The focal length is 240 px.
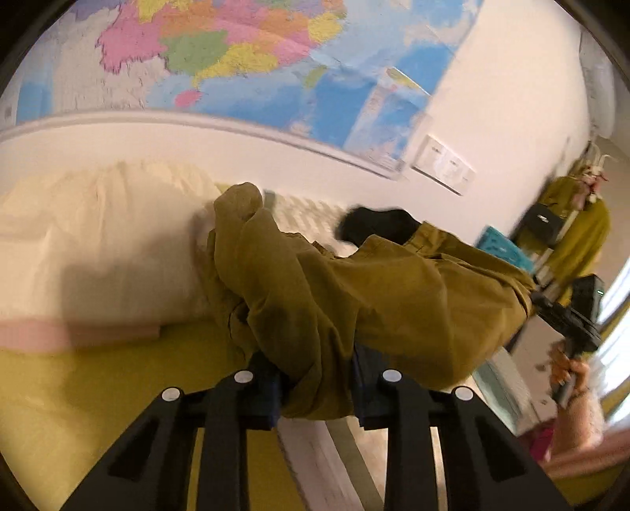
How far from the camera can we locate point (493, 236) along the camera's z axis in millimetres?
777

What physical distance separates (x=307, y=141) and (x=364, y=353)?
36.7 centimetres

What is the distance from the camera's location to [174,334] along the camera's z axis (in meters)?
0.209

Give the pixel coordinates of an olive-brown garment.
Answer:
(354, 291)

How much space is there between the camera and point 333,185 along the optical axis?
44.7cm

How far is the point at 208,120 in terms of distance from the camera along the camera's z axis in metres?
0.277

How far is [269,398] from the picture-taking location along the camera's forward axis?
0.232 ft

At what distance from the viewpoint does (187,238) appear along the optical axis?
0.208 m

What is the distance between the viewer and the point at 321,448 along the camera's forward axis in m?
0.182

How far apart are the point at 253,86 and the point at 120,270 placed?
29.4 centimetres

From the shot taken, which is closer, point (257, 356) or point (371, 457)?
point (257, 356)

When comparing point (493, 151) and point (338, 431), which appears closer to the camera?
point (338, 431)

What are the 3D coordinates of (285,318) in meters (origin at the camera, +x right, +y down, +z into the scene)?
(-0.011, 0.018, 0.087)

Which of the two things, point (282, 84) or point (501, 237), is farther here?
point (501, 237)

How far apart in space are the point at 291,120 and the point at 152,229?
26.6 cm

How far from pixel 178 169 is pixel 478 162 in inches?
28.44

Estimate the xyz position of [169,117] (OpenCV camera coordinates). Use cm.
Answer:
(-20.8, -21.8, 24.7)

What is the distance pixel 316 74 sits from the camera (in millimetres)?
276
